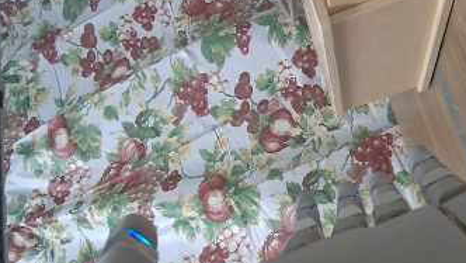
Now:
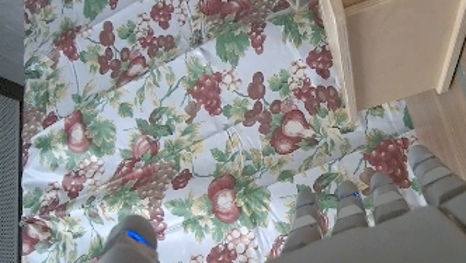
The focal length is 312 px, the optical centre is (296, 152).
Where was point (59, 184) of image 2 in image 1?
[44, 191]
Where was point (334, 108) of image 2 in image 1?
[320, 107]
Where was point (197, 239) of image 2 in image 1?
[188, 240]
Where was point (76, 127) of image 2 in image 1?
[60, 132]
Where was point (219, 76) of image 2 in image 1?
[205, 77]
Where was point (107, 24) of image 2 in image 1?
[88, 26]
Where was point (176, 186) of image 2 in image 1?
[165, 188]
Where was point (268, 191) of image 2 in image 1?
[258, 190]
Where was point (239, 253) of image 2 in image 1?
[231, 252]
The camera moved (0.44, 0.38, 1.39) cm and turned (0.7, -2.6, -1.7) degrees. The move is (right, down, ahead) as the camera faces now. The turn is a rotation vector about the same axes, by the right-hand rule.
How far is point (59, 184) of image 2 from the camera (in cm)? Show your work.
Same point in image 1: (44, 191)
Lens distortion: small
Without the rotation = (44, 191) rotated by (-0.7, 2.6, 1.7) degrees = (65, 186)
Shift in x = 65 - 59 = 6 px, too small to triangulate
Depth ≈ 72.6 cm
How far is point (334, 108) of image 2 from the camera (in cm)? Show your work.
Same point in image 1: (320, 107)
Lens distortion: small
Without the rotation = (320, 107) rotated by (-0.7, 2.6, 1.7) degrees = (336, 112)
Shift in y = 112 - 108 = 4 px, too small to triangulate
Depth ≈ 63.2 cm
